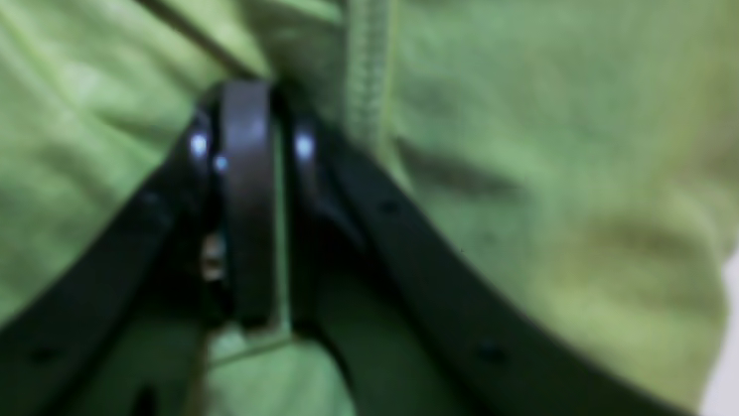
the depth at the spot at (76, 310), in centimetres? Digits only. 6.0
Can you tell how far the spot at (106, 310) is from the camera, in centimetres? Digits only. 6.1
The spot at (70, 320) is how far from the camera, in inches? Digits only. 2.3
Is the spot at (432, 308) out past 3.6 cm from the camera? Yes.
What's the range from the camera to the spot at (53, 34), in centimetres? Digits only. 10.1
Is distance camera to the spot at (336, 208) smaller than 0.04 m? No.
